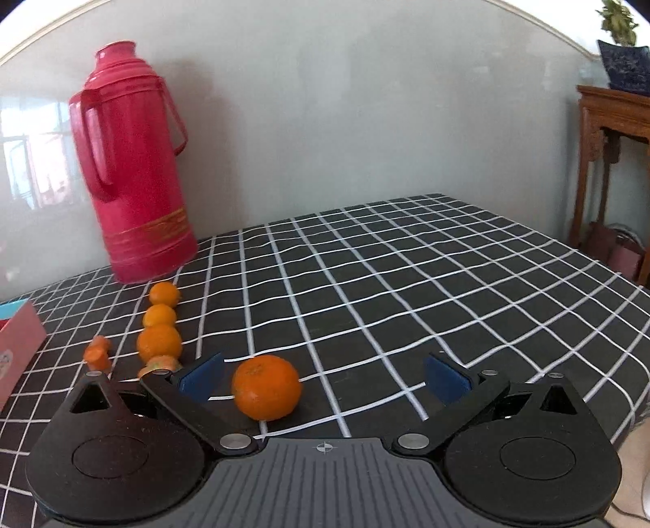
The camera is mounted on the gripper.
What's the z-distance of the checked tablecloth at column 406, row 276 from the camera, in cm? Roughly is fine.
30 centimetres

What's the z-distance of the large orange at column 267, row 387 from the camera, in cm? Roughly is fine.
16 centimetres

The red thermos at column 132, row 179 closer than 20 centimetres to the lens? (yes/no)
No

Camera-to-spot at pixel column 446, row 259 range, in cm? Roughly is fine.
33 centimetres

